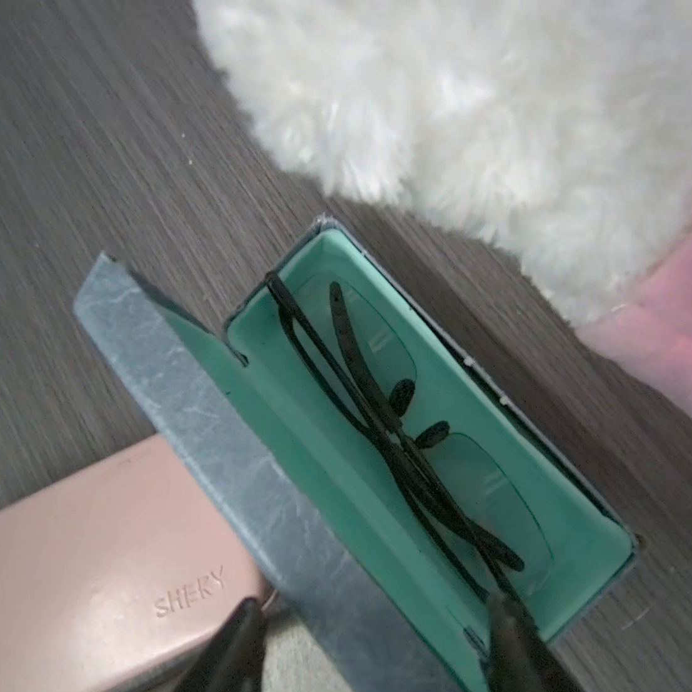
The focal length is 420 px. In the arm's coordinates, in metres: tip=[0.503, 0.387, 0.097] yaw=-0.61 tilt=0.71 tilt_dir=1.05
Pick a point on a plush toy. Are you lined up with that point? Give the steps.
Plush toy: at (454, 97)
Spot straight below the gripper: (403, 563)
Error right in the picture ≈ 0.014 m
Error up in the picture ≈ 0.092 m
Picture right, in the arm's axes = (cos(yaw), sin(yaw)) = (cos(-0.61), sin(-0.61)) = (0.820, -0.573)
Picture up, in the arm's axes = (-sin(yaw), cos(yaw)) = (0.573, 0.820)
Move = error right × picture right + error up × picture up = 0.014 × (0.820, -0.573) + 0.092 × (0.573, 0.820) = (0.064, 0.067) m
Goal = tip + move = (0.503, 0.387) + (0.064, 0.067) = (0.567, 0.454) m
Length of the move = √(0.064² + 0.067²) = 0.093 m
Lined up (within 0.02 m)? 0.093 ≥ 0.02, so no
